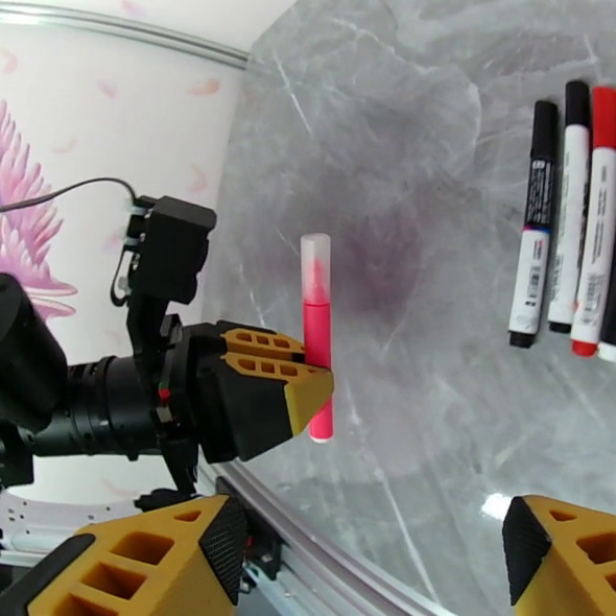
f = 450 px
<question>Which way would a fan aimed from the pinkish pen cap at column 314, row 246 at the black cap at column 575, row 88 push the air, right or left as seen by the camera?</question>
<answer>right</answer>
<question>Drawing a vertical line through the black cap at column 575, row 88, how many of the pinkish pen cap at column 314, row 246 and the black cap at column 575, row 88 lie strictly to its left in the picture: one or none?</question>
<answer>one</answer>
